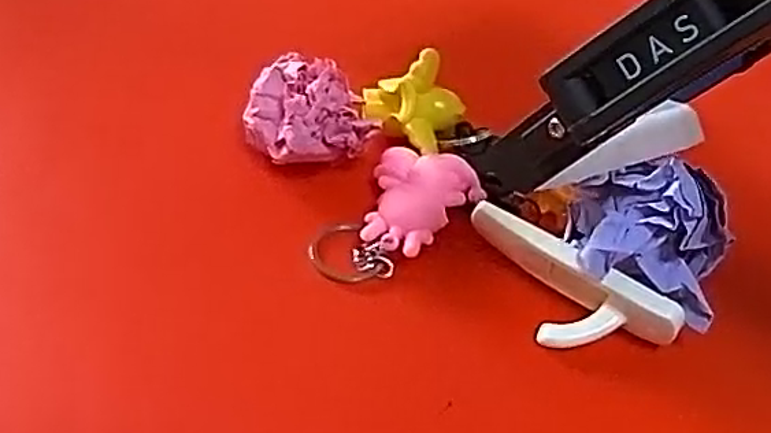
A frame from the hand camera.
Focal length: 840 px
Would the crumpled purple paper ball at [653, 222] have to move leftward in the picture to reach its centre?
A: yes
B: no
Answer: A
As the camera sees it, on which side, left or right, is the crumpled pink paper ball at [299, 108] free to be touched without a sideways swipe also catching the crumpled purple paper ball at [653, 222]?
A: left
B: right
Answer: A
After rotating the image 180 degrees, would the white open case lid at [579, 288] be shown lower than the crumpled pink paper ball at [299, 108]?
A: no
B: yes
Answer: A
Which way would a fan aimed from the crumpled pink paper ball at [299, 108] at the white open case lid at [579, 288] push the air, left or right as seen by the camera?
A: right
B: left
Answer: A
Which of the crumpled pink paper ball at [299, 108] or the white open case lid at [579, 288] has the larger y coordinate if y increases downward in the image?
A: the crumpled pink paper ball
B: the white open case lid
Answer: B
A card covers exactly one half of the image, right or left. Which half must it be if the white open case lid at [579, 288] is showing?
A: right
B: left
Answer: B
